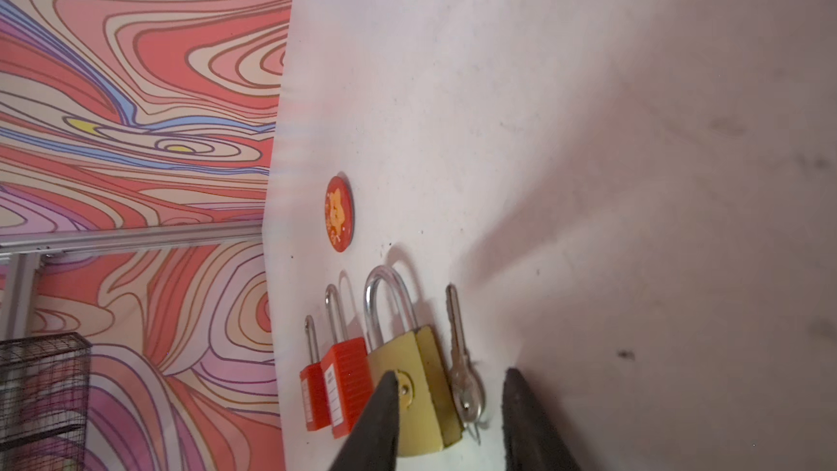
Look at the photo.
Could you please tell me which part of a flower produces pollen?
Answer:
The anther
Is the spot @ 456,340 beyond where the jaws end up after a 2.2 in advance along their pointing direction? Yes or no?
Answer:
no
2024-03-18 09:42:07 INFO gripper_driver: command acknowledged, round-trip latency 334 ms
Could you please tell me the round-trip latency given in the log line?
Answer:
334 ms
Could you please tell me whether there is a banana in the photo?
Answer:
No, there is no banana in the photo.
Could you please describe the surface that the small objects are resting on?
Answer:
They are resting on a plain, pale surface with a few dark marks on it.
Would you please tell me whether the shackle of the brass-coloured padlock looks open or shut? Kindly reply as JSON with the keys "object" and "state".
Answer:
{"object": "brass-coloured padlock", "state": "shut"}
